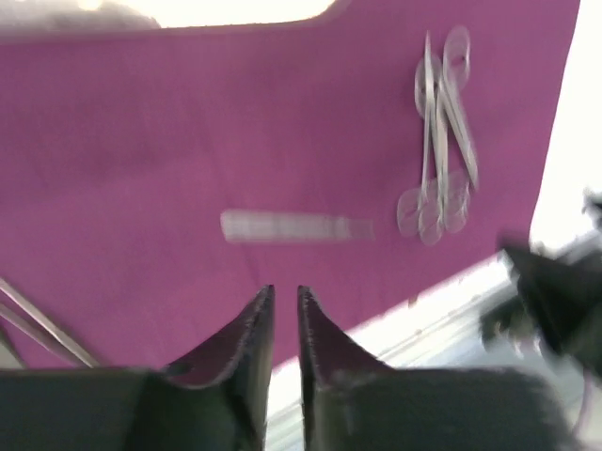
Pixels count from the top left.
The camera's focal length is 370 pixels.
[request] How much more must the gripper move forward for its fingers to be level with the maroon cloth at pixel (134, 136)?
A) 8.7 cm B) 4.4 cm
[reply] A)
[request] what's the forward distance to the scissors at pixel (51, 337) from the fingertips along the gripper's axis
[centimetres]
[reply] 2.3 cm
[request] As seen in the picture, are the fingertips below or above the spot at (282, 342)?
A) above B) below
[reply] A)
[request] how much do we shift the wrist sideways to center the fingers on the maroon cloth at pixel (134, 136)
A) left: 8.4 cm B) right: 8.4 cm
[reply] A)
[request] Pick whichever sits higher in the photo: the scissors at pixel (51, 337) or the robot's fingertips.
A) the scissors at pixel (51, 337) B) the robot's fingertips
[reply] B)
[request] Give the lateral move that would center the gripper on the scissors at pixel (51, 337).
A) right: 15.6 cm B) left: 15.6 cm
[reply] B)
